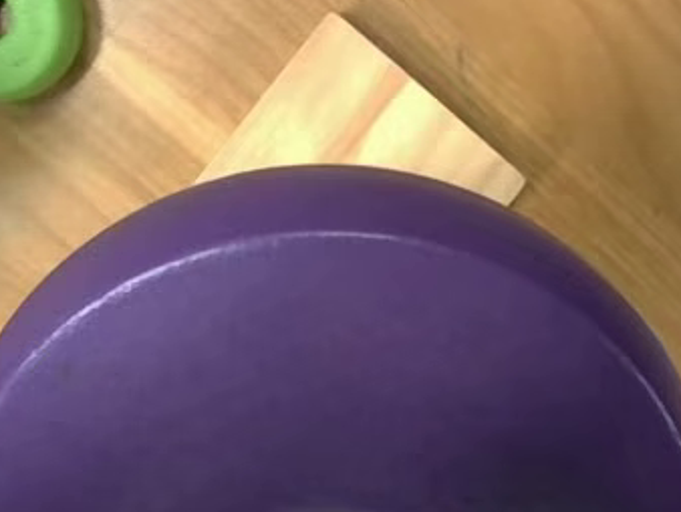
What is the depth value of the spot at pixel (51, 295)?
approx. 69 millimetres
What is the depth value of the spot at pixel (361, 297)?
approx. 64 millimetres
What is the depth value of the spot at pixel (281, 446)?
approx. 67 millimetres
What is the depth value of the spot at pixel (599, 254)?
approx. 281 millimetres
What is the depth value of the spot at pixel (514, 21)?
approx. 259 millimetres
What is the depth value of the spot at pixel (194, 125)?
approx. 266 millimetres
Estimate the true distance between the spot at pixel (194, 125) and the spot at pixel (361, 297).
approx. 214 millimetres
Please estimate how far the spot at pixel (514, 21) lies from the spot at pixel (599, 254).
approx. 87 millimetres
